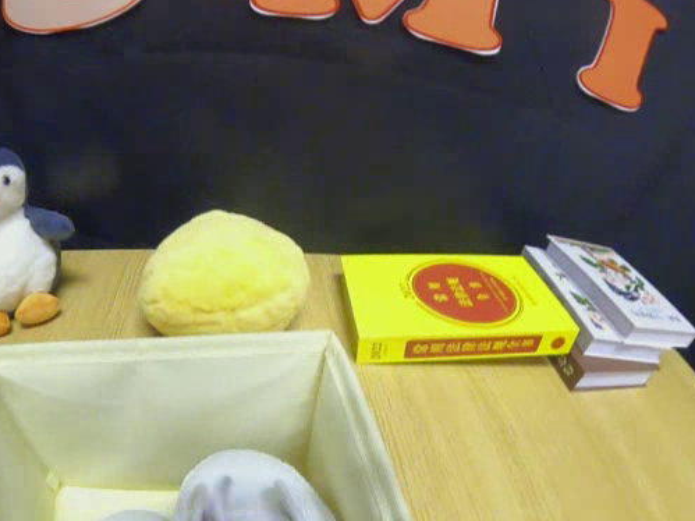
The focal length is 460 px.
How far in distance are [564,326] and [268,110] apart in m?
0.512

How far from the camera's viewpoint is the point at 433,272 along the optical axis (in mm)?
555

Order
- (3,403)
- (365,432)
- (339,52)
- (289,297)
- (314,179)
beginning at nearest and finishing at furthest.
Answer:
(365,432) → (3,403) → (289,297) → (339,52) → (314,179)

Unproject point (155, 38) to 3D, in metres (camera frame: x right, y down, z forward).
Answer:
(-0.258, -0.390, 0.548)

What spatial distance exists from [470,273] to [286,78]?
1.316 feet

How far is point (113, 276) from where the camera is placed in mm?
523

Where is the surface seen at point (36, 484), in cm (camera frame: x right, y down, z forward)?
(-19.8, 14.9, 20.4)

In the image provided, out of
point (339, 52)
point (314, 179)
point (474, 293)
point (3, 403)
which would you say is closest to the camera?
point (3, 403)

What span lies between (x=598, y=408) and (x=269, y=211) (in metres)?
0.562

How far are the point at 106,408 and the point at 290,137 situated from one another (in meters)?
0.541

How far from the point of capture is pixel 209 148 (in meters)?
0.649

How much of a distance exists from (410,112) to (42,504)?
0.691m

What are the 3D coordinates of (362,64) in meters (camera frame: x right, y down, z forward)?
(0.027, -0.333, 0.613)

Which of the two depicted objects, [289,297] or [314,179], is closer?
[289,297]

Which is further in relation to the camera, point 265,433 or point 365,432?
point 265,433

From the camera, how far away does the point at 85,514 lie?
22.1 centimetres

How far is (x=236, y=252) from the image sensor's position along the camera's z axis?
399mm

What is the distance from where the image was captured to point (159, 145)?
2.083ft

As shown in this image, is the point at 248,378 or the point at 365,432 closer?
the point at 365,432

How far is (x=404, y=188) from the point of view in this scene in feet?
2.350

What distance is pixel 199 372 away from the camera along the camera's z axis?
0.699 feet

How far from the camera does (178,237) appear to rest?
0.416 metres

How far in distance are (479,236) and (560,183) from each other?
18.9 centimetres
